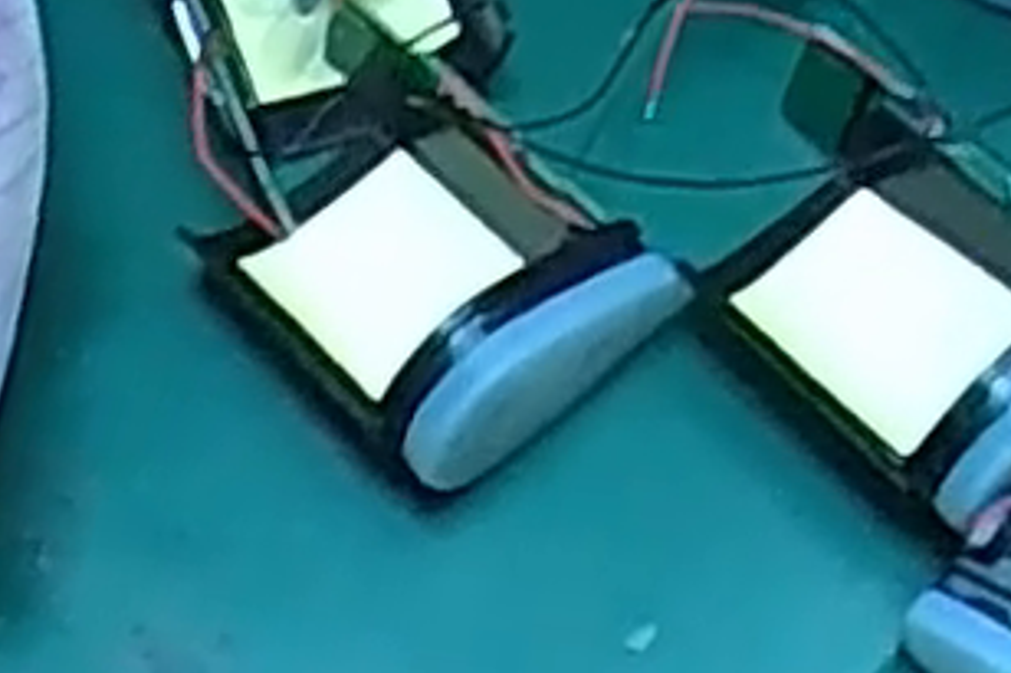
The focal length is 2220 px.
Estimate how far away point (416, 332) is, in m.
0.23
